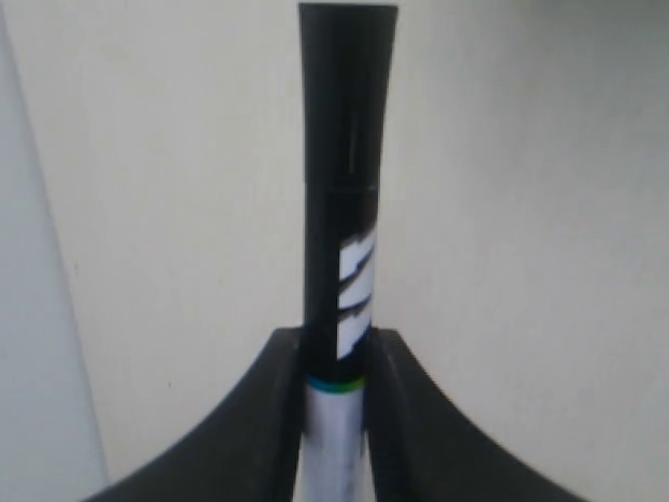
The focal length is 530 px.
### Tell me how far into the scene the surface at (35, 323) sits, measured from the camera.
About 30.2 cm

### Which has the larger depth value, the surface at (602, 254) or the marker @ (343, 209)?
The surface at (602, 254)

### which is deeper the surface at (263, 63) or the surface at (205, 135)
The surface at (205, 135)

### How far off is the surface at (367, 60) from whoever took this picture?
About 7.7 cm

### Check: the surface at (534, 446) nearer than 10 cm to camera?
No

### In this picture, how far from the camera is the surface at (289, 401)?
About 8.9 cm

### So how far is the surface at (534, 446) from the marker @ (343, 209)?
About 13.9 cm

